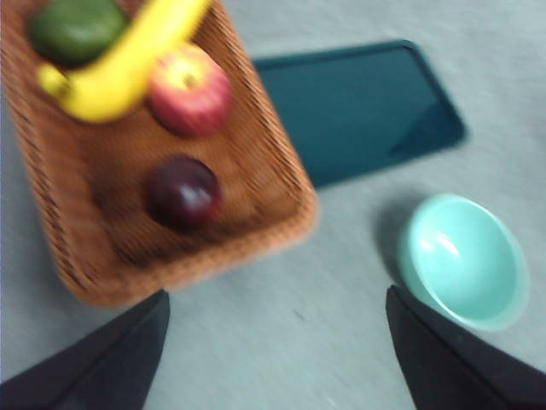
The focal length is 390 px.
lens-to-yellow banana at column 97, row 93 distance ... 304 mm
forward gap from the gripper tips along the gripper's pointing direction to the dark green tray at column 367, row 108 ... 371 mm
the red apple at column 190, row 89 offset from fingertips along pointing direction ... 224 mm
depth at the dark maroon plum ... 289 mm
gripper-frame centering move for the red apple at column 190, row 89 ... left 73 mm, up 49 mm
